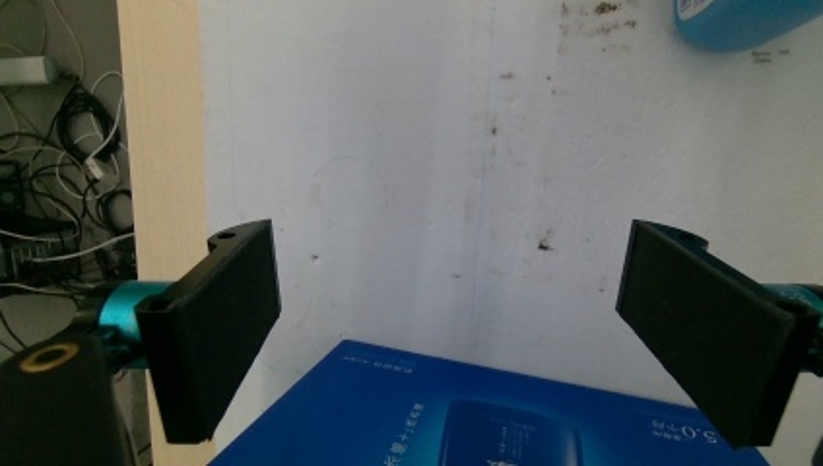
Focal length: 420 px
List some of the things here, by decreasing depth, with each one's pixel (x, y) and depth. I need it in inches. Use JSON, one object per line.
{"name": "black cable", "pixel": [105, 202], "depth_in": 44.2}
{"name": "black cable", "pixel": [78, 103], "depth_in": 42.8}
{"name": "blue box", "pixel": [363, 404], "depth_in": 8.8}

